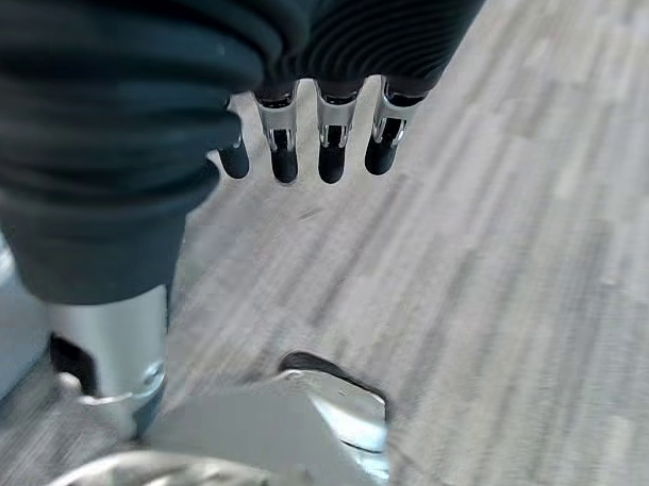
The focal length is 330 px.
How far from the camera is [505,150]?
0.755m

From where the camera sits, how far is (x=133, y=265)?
6.4 centimetres

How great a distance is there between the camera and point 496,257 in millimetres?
655

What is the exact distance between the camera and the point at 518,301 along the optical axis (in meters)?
0.625

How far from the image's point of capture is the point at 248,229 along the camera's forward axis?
61.9cm

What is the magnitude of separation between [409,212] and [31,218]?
657 mm

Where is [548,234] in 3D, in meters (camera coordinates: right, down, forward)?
(0.433, -0.015, 0.685)

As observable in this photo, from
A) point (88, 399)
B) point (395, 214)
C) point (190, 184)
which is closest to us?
point (190, 184)

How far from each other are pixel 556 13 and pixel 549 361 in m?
0.916

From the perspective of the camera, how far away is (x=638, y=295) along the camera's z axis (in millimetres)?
655

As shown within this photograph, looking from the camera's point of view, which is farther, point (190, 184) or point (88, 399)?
point (88, 399)

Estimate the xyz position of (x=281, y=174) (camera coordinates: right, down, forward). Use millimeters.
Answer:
(-23, -36, 179)

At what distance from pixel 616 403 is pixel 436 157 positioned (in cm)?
53.3

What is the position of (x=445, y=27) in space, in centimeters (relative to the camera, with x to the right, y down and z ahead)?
(2.8, -5.1, 8.3)

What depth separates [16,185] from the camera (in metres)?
0.050

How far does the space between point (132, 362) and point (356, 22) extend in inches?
3.79

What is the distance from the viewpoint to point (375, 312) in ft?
1.929

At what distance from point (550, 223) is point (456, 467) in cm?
48.6

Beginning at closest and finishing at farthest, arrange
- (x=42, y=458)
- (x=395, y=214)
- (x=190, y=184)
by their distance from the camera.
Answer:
(x=190, y=184) < (x=42, y=458) < (x=395, y=214)

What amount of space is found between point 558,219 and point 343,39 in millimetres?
768

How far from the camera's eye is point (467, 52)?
2.820ft

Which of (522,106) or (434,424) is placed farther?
(522,106)

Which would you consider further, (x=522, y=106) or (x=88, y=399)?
(x=522, y=106)
